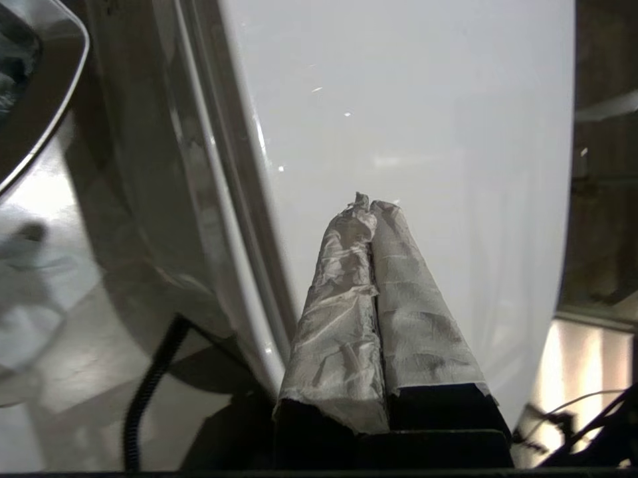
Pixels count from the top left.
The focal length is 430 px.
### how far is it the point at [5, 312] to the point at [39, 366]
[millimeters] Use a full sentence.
distance from the point at [5, 312] to the point at [39, 366] is roughly 86 mm

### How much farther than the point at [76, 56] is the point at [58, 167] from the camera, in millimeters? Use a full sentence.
The offset in depth of the point at [58, 167] relative to the point at [76, 56] is 264 mm.

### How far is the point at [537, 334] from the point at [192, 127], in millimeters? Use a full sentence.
The real-world distance between the point at [537, 334] and the point at [192, 127] is approximately 398 mm.

